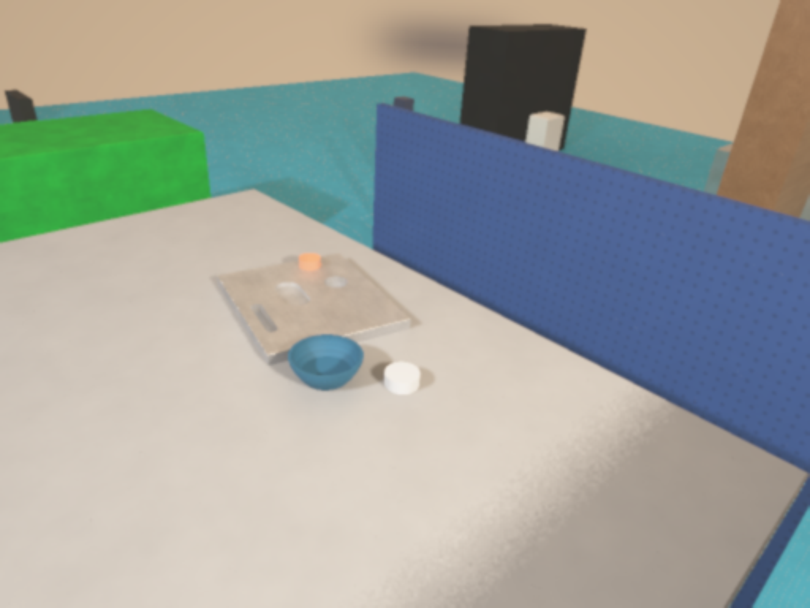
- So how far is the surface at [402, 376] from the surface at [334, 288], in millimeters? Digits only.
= 202
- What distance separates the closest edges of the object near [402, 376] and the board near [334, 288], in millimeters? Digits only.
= 72
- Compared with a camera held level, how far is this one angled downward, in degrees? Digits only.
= 30
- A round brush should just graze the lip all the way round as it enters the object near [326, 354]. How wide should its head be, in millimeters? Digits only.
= 72
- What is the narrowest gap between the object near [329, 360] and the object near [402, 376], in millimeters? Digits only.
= 25
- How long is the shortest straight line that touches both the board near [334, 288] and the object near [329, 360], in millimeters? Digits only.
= 9
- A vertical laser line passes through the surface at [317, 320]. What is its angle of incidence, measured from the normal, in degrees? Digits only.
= 0
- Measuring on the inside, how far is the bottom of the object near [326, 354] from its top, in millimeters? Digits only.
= 21
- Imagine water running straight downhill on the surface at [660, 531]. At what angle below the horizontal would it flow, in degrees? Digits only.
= 0
